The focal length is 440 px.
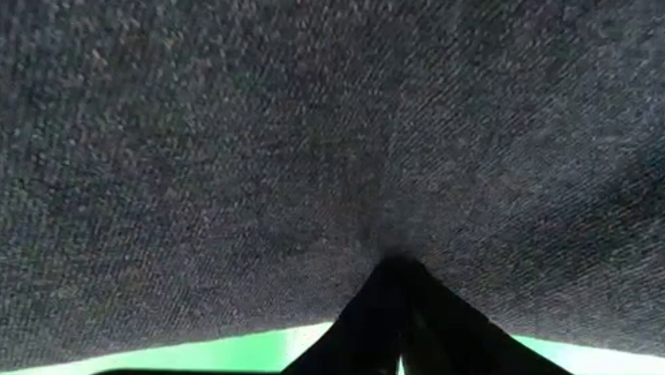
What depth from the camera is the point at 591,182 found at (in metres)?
0.09

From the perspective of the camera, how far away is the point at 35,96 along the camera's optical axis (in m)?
0.07

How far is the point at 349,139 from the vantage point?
8.4 cm

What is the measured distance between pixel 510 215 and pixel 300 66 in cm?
5.8

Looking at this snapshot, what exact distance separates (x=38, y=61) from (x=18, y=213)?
0.03m

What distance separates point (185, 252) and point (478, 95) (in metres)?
0.07

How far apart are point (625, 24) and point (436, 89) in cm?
3.4

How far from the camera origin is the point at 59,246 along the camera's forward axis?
0.294 feet

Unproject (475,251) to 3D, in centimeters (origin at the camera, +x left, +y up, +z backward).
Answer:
(-3.4, -1.5, -10.3)

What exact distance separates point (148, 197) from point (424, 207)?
0.187ft

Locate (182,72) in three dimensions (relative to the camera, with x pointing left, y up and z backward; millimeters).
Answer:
(25, 19, -73)

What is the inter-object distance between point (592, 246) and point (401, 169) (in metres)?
0.05

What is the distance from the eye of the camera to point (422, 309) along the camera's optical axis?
0.08 m

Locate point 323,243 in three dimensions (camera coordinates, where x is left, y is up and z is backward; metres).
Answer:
(0.002, -0.012, -0.097)

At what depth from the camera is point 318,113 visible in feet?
0.26

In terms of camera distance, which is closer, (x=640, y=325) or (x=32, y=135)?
(x=32, y=135)

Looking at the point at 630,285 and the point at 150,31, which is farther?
the point at 630,285

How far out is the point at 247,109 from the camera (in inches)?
3.09

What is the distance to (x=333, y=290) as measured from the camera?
0.10 m

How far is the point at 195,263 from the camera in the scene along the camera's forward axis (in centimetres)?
9.7

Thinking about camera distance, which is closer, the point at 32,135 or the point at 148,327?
the point at 32,135
